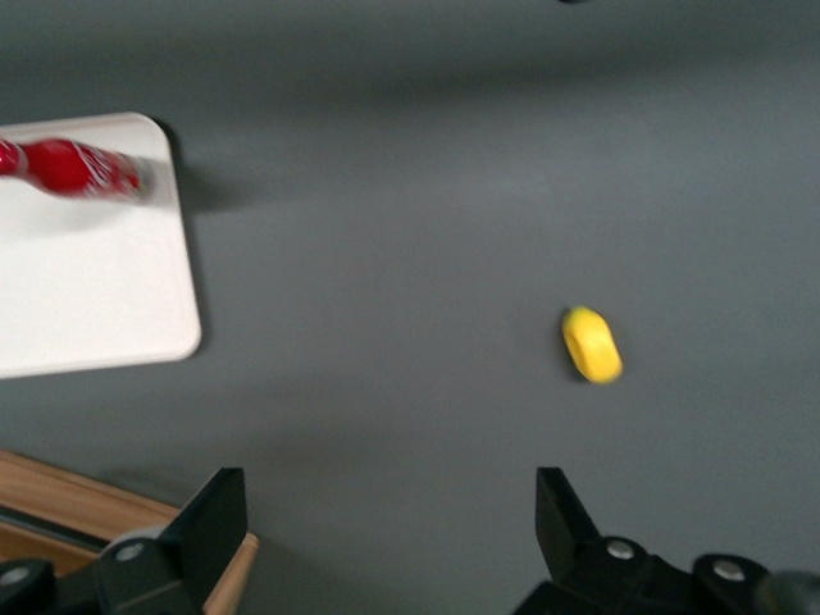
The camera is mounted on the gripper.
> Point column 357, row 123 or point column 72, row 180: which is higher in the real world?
point column 72, row 180
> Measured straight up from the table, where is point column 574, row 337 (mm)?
36
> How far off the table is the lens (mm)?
544
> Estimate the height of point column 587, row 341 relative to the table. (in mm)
46
